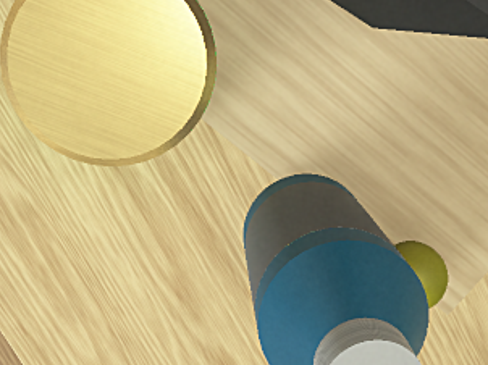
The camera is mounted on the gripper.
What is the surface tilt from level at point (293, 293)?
57°
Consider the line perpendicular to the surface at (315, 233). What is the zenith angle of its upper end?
90°
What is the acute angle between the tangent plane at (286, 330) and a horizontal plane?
57°
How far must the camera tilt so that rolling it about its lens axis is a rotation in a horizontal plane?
16°
